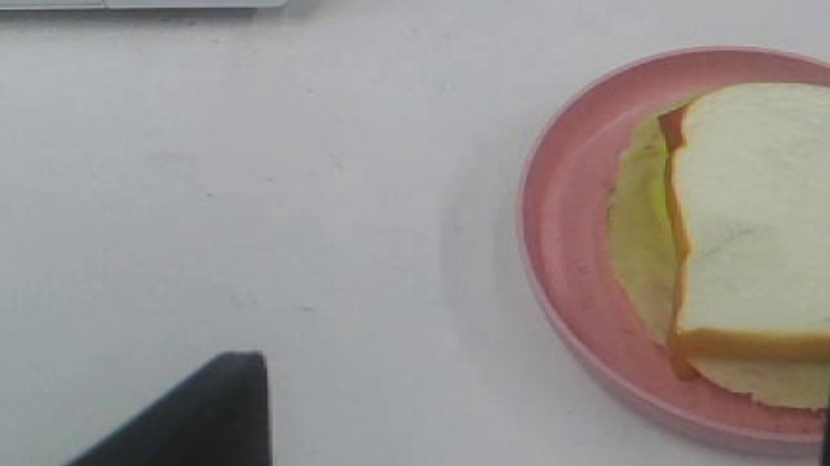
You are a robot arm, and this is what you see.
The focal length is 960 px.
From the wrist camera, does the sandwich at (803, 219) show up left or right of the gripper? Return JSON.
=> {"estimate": "right"}
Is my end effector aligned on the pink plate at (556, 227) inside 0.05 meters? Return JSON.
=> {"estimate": false}
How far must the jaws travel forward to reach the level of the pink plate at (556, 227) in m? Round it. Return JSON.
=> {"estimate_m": 0.29}
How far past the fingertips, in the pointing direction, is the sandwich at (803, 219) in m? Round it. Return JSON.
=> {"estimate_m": 0.25}
